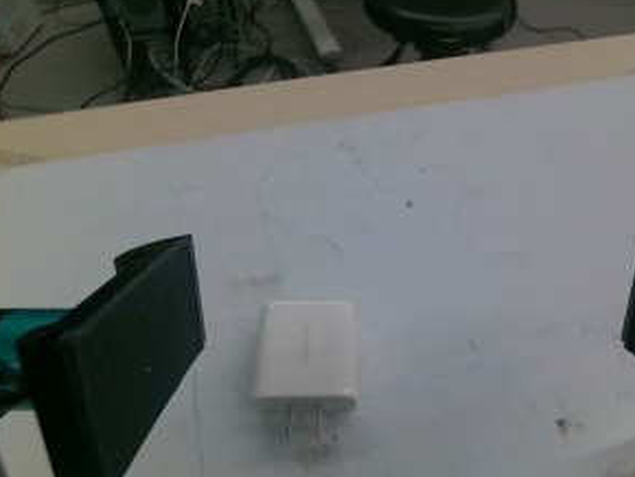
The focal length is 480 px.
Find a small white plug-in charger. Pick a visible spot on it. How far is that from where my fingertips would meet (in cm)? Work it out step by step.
Where the fingertips would meet: at (410, 283), depth ≈ 11.4 cm
Small white plug-in charger: at (307, 357), depth ≈ 21.7 cm
Ahead = object depth - fingertip depth = 21.7 - 11.4 = 10.3 cm
Right of the fingertips ≈ -3.8 cm
Down from the fingertips ≈ 4.1 cm
Straight-line distance = √(ahead² + right² + down²) = √(10.3² + (-3.8)² + 4.1²) = 11.7 cm
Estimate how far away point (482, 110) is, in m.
0.371
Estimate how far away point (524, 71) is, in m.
0.407
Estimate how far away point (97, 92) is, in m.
1.473
